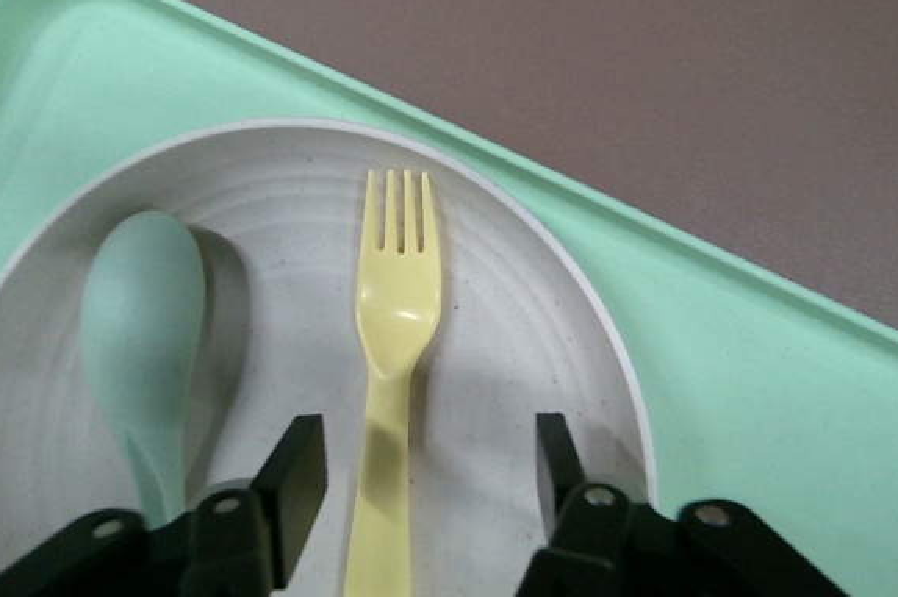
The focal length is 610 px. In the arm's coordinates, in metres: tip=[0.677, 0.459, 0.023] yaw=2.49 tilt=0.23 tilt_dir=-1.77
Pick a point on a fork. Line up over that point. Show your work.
Fork: pixel (398, 291)
Where the gripper would land: (438, 429)
Gap right in the picture ≈ -0.012 m
Gap up in the picture ≈ 0.042 m
Picture right, in the arm's axes = (cos(yaw), sin(yaw)) = (cos(2.49), sin(2.49)) = (-0.795, 0.606)
Picture up, in the arm's axes = (-sin(yaw), cos(yaw)) = (-0.606, -0.795)
Move = gap right * picture right + gap up * picture up = -0.012 * (-0.795, 0.606) + 0.042 * (-0.606, -0.795) = (-0.016, -0.041) m
New position = tip + move = (0.677, 0.459) + (-0.016, -0.041) = (0.661, 0.418) m
Length of the move = sqrt((-0.016)^2 + (-0.041)^2) = 0.044 m
Lined up already (within 0.02 m)? 0.044 >= 0.02, so no
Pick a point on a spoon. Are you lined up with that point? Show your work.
Spoon: pixel (144, 291)
Where the gripper would land: (438, 429)
Gap right in the picture ≈ -0.078 m
Gap up in the picture ≈ 0.043 m
Picture right, in the arm's axes = (cos(yaw), sin(yaw)) = (cos(2.49), sin(2.49)) = (-0.795, 0.606)
Picture up, in the arm's axes = (-sin(yaw), cos(yaw)) = (-0.606, -0.795)
Move = gap right * picture right + gap up * picture up = -0.078 * (-0.795, 0.606) + 0.043 * (-0.606, -0.795) = (0.036, -0.081) m
New position = tip + move = (0.677, 0.459) + (0.036, -0.081) = (0.713, 0.378) m
Length of the move = sqrt(0.036^2 + (-0.081)^2) = 0.089 m
Lined up (within 0.02 m)? 0.089 >= 0.02, so no
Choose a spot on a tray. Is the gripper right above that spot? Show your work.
Tray: pixel (795, 408)
Where the gripper would land: (438, 429)
Gap right in the picture ≈ 0.104 m
Gap up in the picture ≈ 0.006 m
Picture right, in the arm's axes = (cos(yaw), sin(yaw)) = (cos(2.49), sin(2.49)) = (-0.795, 0.606)
Picture up, in the arm's axes = (-sin(yaw), cos(yaw)) = (-0.606, -0.795)
Move = gap right * picture right + gap up * picture up = 0.104 * (-0.795, 0.606) + 0.006 * (-0.606, -0.795) = (-0.086, 0.058) m
New position = tip + move = (0.677, 0.459) + (-0.086, 0.058) = (0.591, 0.517) m
Length of the move = sqrt((-0.086)^2 + 0.058^2) = 0.104 m
Lined up (within 0.02 m)? 0.104 >= 0.02, so no
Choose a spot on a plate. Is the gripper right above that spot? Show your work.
Plate: pixel (526, 343)
Where the gripper would land: (438, 429)
Gap right in the picture ≈ 0.026 m
Gap up in the picture ≈ 0.026 m
Picture right, in the arm's axes = (cos(yaw), sin(yaw)) = (cos(2.49), sin(2.49)) = (-0.795, 0.606)
Picture up, in the arm's axes = (-sin(yaw), cos(yaw)) = (-0.606, -0.795)
Move = gap right * picture right + gap up * picture up = 0.026 * (-0.795, 0.606) + 0.026 * (-0.606, -0.795) = (-0.036, -0.005) m
New position = tip + move = (0.677, 0.459) + (-0.036, -0.005) = (0.641, 0.454) m
Length of the move = sqrt((-0.036)^2 + (-0.005)^2) = 0.036 m
Lined up (within 0.02 m)? 0.036 >= 0.02, so no
